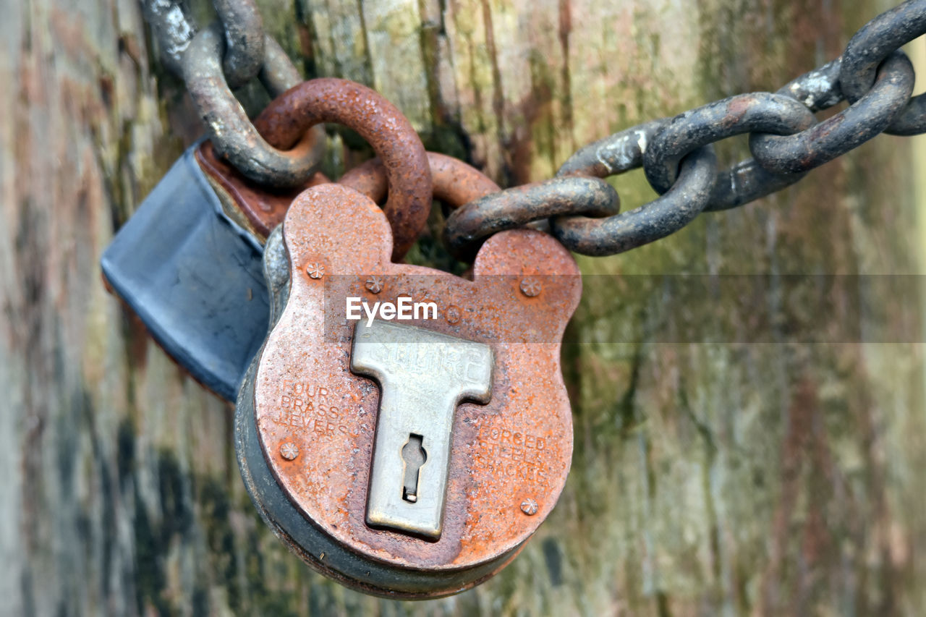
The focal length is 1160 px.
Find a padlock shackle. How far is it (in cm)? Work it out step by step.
Location: (370, 128)
Edges: (294, 87), (429, 202)
Size in the image = √((429 - 294)² + (202 - 87)²) = 177 px
Physical size ≈ 3.7 cm
Depth = focal length × physical size / size in the image = 1160 × 3.7 / 177 = 24.2 cm
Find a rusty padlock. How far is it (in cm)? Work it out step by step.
Location: (406, 401)
Edges: (398, 186), (417, 597)
Size in the image = √((417 - 398)² + (597 - 186)²) = 411 px
Physical size ≈ 8.1 cm
Depth = focal length × physical size / size in the image = 1160 × 8.1 / 411 = 22.9 cm
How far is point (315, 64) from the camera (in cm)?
25.8
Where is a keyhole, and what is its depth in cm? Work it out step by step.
Location: (412, 466)
Edges: (409, 501), (415, 435)
Size in the image = √((415 - 409)² + (501 - 435)²) = 66 px
Physical size ≈ 1.3 cm
Depth = focal length × physical size / size in the image = 1160 × 1.3 / 66 = 22.8 cm
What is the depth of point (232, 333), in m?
0.252
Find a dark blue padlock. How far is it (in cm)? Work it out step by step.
Location: (192, 277)
Edges: (158, 182), (232, 399)
Size in the image = √((232 - 158)² + (399 - 182)²) = 229 px
Physical size ≈ 5.0 cm
Depth = focal length × physical size / size in the image = 1160 × 5.0 / 229 = 25.3 cm
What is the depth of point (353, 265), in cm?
23.5
